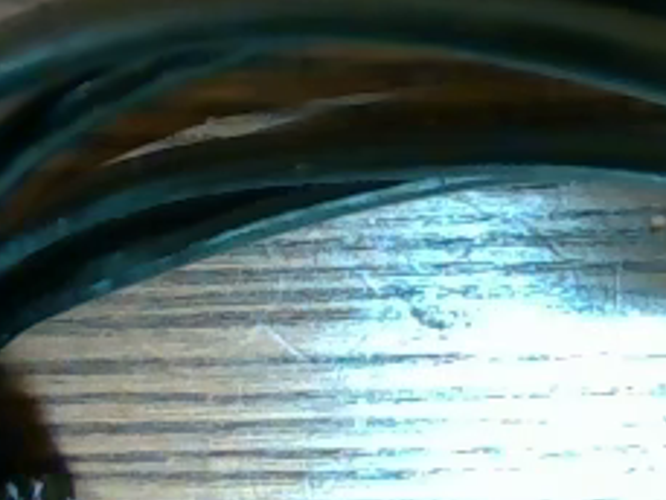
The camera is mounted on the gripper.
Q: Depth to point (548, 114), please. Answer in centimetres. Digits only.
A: 6.9
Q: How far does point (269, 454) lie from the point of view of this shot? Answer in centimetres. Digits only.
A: 9.8
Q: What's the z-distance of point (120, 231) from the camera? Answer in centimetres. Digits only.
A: 8.1
